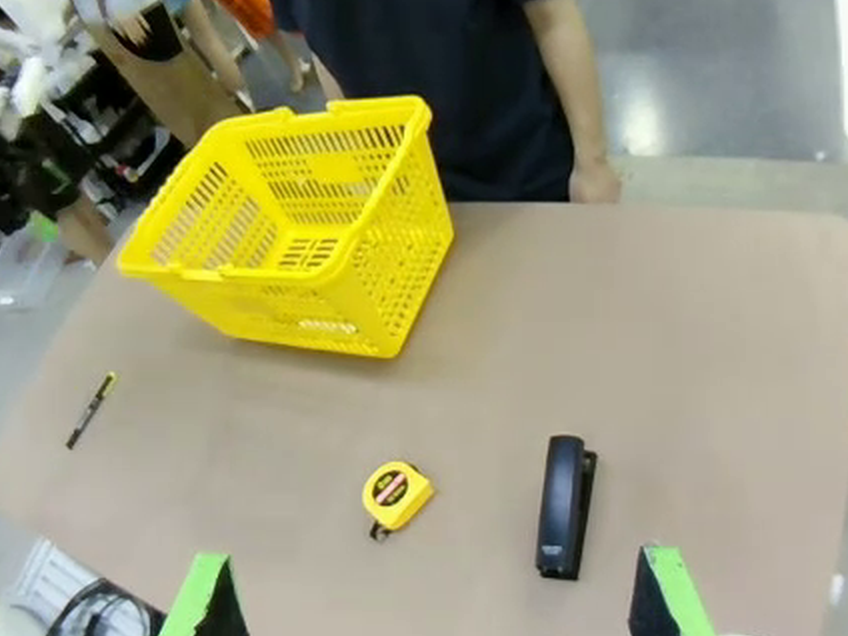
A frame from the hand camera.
(1) If a pointer landed on the round yellow tape measure when it was meant for the black stapler, which direction would correct it, left or right?
Solution: right
(2) When sorting by increasing size, is it an error if the round yellow tape measure comes later than the yellow basket at (299, 231)?
Solution: yes
(3) To push the black stapler away from the round yellow tape measure, should I put my hand on the right or left side of the black stapler, as seen from the camera?
Solution: left
(4) In a smallest-to-largest lineup, would putting the round yellow tape measure after the yellow basket at (299, 231) be a mistake?
Solution: yes
